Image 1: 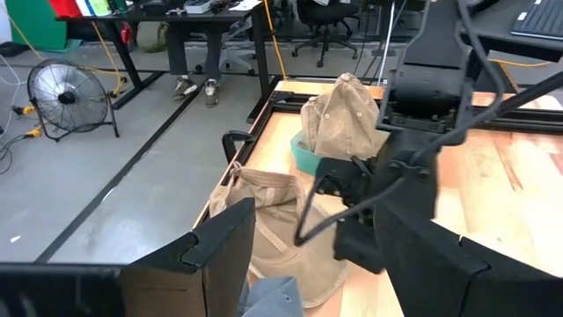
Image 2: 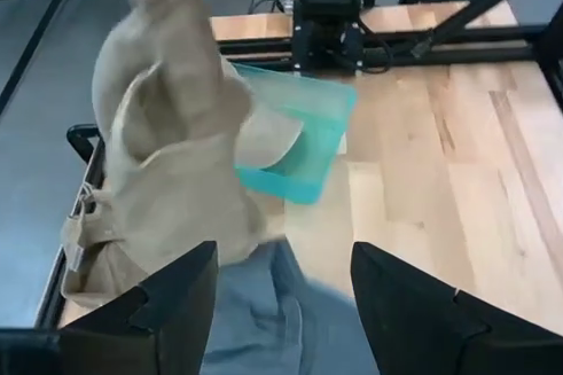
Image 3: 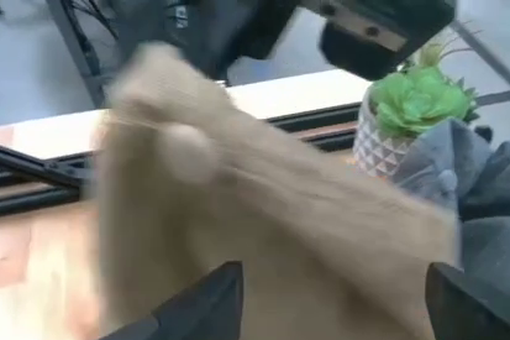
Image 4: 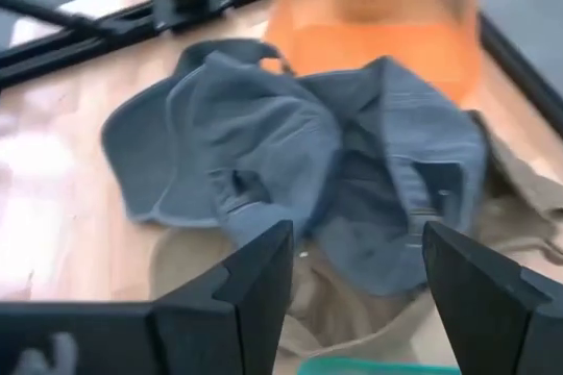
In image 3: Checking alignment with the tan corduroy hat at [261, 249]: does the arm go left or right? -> Left.
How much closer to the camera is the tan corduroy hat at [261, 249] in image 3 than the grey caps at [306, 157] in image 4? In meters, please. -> 0.149 m.
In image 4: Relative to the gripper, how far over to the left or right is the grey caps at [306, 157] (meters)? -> 0.028 m to the left.
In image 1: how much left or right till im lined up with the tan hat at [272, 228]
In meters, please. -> 0.031 m to the left.
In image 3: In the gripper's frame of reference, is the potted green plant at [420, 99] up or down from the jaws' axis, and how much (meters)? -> 0.027 m up.
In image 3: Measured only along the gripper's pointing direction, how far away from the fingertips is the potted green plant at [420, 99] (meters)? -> About 0.347 m.
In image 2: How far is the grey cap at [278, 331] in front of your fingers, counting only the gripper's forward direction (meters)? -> About 0.212 m.
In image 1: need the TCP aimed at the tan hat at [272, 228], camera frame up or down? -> Down.
